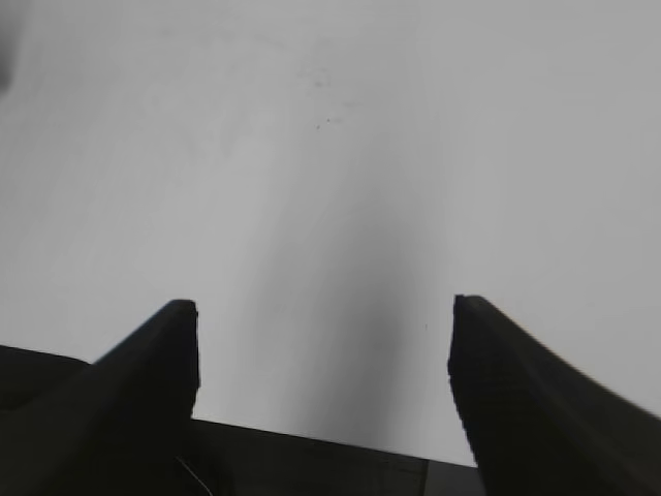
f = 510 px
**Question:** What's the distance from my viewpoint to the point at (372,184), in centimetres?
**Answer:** 40.1

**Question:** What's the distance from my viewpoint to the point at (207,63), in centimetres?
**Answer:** 41.7

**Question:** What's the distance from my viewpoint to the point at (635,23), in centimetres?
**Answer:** 47.6

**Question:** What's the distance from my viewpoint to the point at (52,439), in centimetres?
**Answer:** 6.7

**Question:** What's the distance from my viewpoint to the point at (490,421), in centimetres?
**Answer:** 10.0

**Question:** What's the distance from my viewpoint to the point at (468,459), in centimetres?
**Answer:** 35.2

